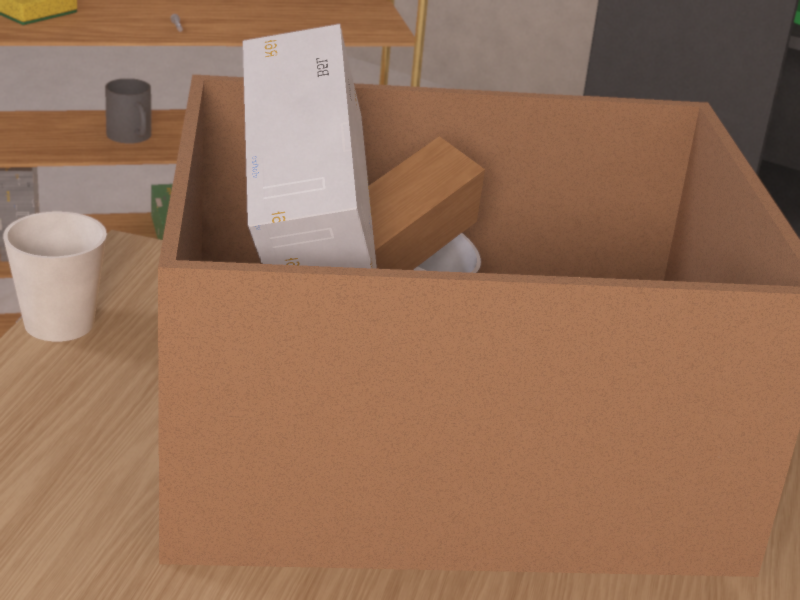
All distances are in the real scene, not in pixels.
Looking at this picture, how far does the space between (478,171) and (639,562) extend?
0.958 feet

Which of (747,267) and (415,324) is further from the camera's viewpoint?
(747,267)

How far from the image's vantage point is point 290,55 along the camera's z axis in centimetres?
92.2

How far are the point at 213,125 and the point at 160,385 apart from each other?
0.966ft

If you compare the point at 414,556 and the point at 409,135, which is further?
the point at 409,135

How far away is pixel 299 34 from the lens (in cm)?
93.3

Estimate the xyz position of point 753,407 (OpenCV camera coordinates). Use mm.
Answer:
(220, 67, 862)

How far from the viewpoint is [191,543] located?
0.889 m

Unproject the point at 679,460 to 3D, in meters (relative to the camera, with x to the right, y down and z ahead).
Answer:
(0.178, 0.102, 0.880)

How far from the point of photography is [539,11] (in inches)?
146.97

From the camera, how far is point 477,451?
0.866 metres

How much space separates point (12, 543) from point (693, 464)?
1.454 feet

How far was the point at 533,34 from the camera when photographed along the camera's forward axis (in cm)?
377.0

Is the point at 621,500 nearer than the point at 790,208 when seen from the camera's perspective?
Yes

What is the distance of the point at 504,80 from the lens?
3.876 metres

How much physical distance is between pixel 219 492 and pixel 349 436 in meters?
0.091

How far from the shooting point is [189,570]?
35.16 inches

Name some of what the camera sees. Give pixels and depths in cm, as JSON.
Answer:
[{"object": "cup", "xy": [56, 280], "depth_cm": 107.5}]
